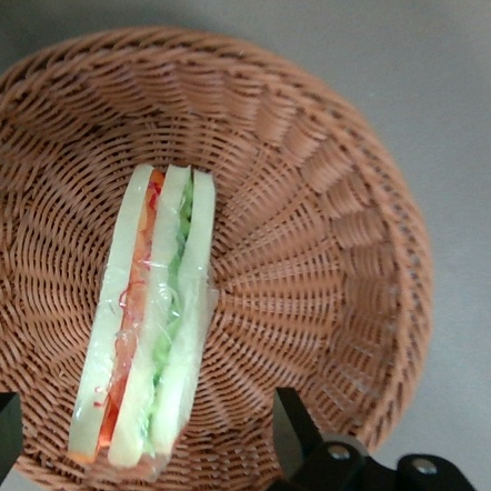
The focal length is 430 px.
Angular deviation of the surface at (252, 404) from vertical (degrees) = 87
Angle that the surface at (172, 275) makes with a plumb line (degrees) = 41
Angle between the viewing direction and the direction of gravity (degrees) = 13
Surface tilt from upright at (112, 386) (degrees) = 57
